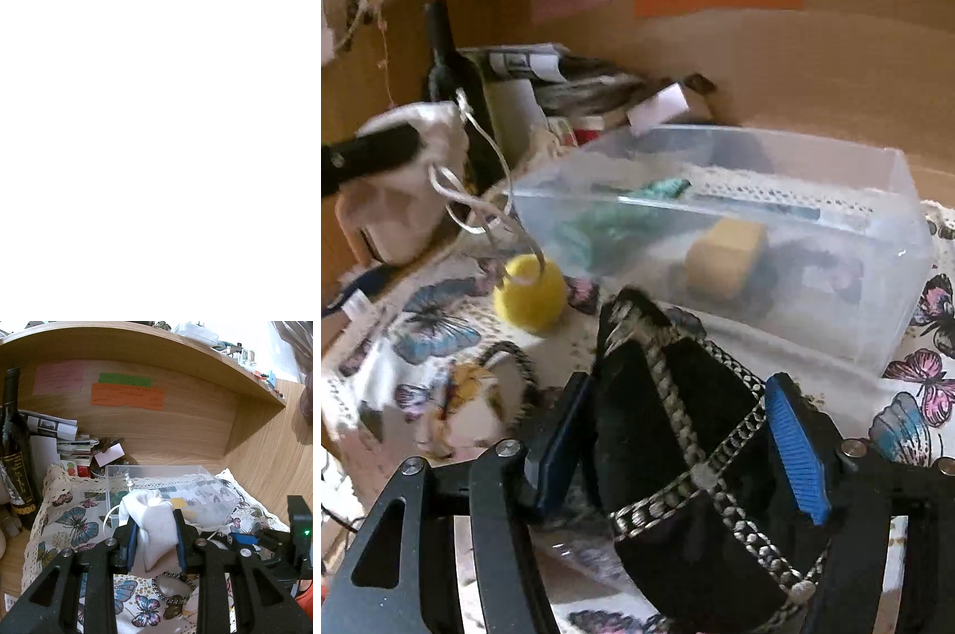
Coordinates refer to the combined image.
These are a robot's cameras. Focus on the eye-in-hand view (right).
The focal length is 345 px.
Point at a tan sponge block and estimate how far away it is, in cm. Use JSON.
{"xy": [727, 256], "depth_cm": 16.1}
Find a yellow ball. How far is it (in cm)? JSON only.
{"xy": [528, 292], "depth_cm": 18.5}
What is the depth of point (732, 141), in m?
0.284
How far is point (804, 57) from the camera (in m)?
0.294
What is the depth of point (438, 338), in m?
0.199
